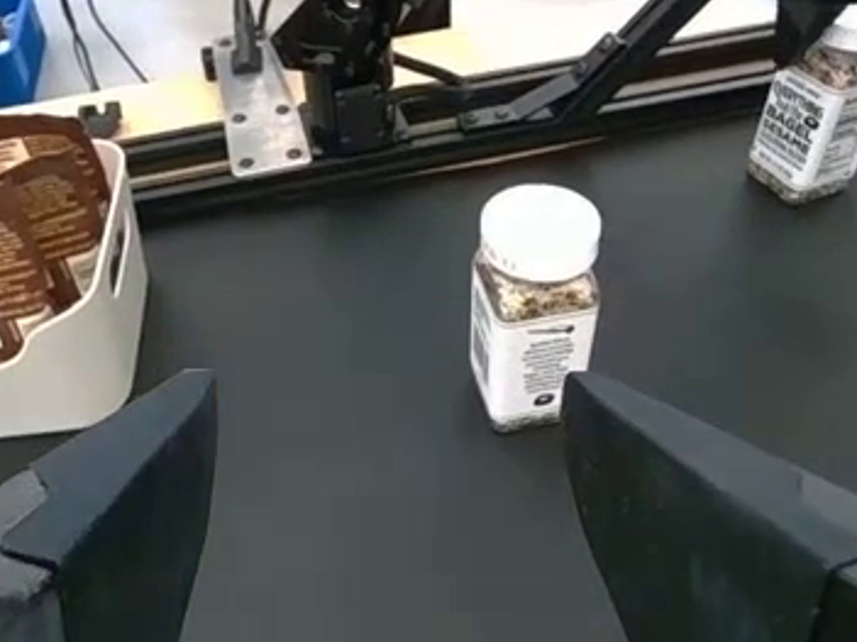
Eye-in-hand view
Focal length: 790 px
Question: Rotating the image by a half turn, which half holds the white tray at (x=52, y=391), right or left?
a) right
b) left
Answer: a

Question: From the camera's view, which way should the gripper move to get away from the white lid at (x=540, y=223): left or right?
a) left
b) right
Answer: a

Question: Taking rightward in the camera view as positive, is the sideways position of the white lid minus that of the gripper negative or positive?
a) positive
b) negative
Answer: a

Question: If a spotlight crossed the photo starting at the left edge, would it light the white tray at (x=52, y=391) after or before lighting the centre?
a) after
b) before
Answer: b

